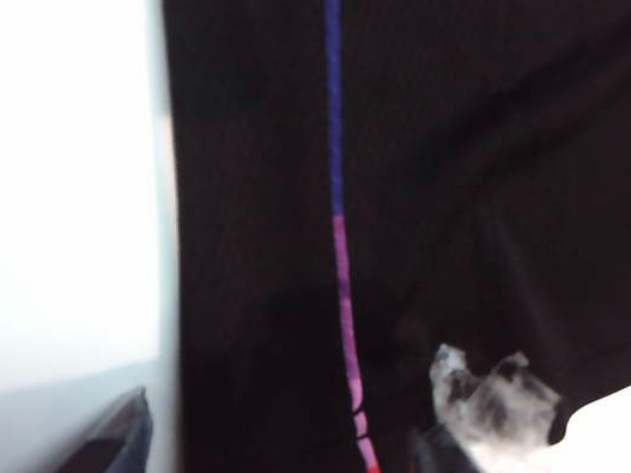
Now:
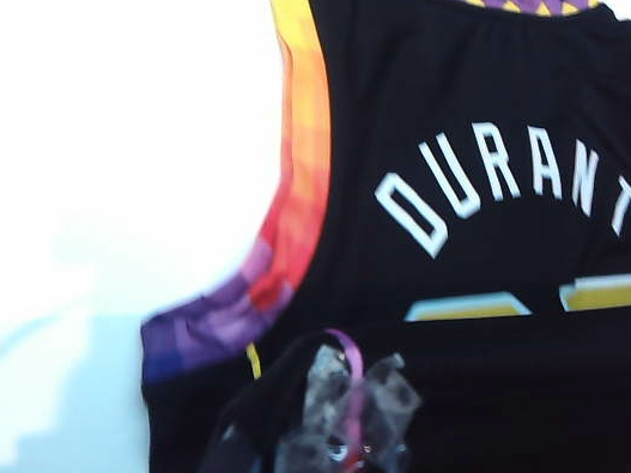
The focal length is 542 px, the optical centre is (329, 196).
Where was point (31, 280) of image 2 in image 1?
out of view
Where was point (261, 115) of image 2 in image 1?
out of view
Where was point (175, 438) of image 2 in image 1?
out of view
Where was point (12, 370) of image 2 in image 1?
out of view
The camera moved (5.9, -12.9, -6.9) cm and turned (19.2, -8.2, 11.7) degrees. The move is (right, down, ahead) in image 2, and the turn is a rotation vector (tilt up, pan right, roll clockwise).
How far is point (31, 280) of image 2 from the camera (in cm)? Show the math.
Match in image 1: out of view, so can't triangulate
Depth ≈ 19.9 cm
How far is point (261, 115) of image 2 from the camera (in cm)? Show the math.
Match in image 1: out of view, so can't triangulate
Depth ≈ 25.8 cm
